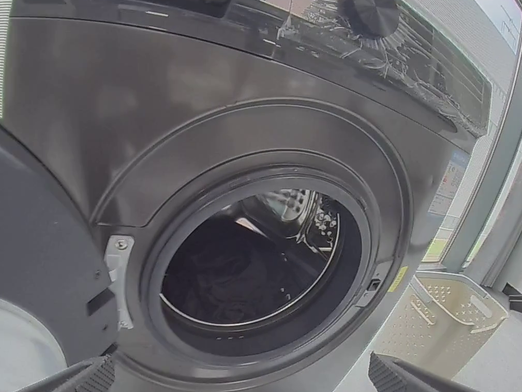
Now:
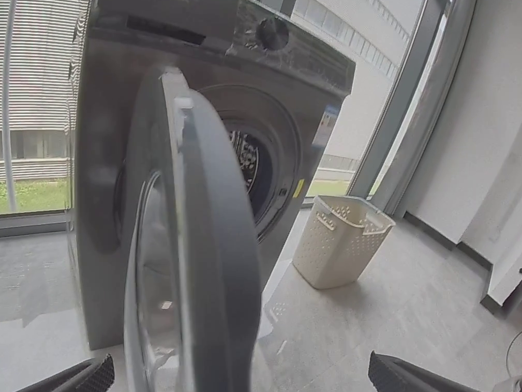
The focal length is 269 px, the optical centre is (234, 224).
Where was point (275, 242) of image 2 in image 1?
[353, 347]
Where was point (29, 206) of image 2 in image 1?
hidden
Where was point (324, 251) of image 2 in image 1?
[414, 350]
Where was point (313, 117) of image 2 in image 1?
[433, 171]
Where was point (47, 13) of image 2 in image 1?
hidden
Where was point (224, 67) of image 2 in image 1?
[277, 64]
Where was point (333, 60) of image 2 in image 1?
[466, 77]
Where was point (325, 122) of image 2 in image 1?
[449, 178]
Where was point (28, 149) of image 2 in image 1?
hidden
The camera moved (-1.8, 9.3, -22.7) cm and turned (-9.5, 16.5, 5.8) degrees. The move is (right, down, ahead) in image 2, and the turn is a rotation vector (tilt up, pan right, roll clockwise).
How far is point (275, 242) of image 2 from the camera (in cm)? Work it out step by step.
Match in image 1: (353, 347)
Lens distortion: too large to triangulate
Depth ~ 79.5 cm
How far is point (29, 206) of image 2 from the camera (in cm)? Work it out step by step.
Match in image 1: hidden, so can't triangulate
Depth ~ 92.2 cm
